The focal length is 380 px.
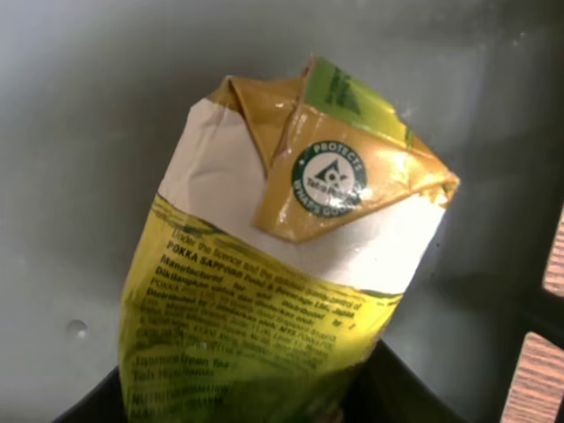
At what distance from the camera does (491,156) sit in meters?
0.124

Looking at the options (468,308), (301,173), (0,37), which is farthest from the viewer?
(468,308)

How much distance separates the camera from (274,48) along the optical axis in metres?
0.103

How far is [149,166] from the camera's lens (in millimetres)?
106

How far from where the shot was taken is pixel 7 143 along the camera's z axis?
102 millimetres

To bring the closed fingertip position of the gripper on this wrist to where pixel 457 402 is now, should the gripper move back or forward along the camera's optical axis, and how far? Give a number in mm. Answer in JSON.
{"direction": "forward", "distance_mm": 47}

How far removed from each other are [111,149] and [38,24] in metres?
0.039

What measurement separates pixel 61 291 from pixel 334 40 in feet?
0.350

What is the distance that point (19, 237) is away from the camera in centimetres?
10.6

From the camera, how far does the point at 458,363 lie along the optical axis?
140 mm

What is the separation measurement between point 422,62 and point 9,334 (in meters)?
0.146

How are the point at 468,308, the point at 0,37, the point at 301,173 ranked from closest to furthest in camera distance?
1. the point at 301,173
2. the point at 0,37
3. the point at 468,308

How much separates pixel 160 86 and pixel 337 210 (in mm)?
69

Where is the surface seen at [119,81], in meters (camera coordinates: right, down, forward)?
(-0.045, -0.036, 0.102)

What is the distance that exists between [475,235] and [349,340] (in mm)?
87

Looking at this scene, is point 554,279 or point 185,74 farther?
point 554,279

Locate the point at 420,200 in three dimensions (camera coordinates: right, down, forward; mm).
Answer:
(22, -2, 64)

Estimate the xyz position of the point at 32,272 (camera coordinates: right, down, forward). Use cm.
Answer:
(-7.5, 1.8, 10.7)

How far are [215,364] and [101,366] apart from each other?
7.3cm

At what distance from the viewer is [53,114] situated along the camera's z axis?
10.2 centimetres

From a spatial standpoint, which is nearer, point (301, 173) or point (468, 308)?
point (301, 173)

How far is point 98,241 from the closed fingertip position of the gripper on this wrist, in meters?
0.053

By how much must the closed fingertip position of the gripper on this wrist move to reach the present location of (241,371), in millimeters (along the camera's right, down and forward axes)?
(2, -8, -33)

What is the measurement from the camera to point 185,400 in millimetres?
60

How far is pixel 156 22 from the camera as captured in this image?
0.100 metres

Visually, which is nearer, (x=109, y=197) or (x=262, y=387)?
(x=262, y=387)

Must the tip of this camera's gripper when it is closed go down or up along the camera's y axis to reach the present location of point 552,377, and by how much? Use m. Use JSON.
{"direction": "down", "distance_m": 0.025}
